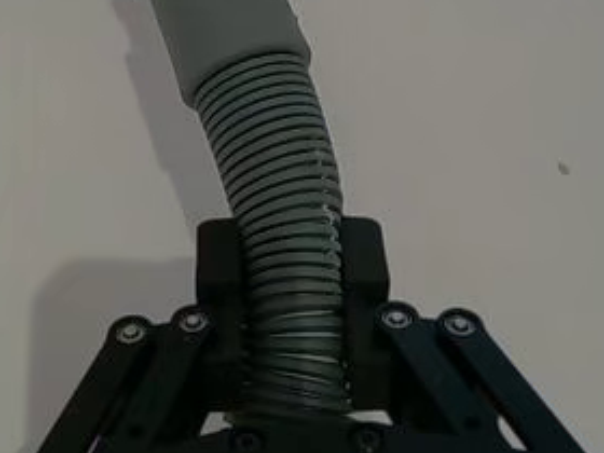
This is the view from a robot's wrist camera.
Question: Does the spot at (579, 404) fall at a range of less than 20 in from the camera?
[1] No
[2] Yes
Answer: [2] Yes

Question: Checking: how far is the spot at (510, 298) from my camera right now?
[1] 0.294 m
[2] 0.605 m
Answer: [1] 0.294 m

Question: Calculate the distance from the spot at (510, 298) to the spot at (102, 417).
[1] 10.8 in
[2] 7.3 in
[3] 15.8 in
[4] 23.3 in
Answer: [2] 7.3 in

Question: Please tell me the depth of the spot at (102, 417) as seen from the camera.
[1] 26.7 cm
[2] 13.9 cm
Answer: [2] 13.9 cm

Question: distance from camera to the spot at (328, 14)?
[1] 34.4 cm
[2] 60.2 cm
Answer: [1] 34.4 cm

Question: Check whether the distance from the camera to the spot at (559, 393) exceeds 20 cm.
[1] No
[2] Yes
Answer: [2] Yes

